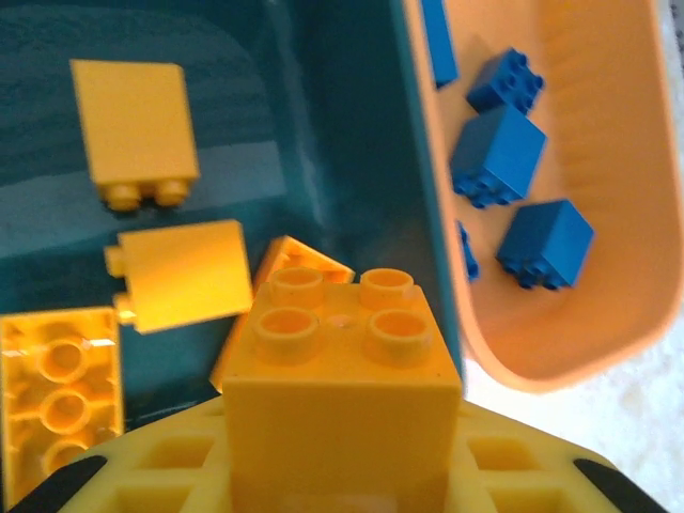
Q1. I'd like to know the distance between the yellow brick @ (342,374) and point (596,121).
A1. 0.262 metres.

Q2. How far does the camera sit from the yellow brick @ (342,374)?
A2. 0.056 metres.

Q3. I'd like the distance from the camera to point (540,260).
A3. 0.221 metres.

